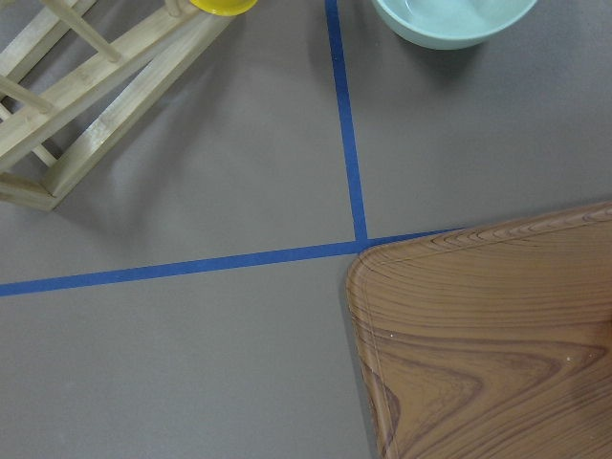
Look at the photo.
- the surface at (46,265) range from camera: 15 inches.
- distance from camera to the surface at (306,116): 14 inches.
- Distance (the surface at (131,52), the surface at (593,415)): 17 inches.
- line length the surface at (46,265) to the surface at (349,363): 10 inches.
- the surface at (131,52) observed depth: 12 inches.
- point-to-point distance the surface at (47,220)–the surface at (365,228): 10 inches.
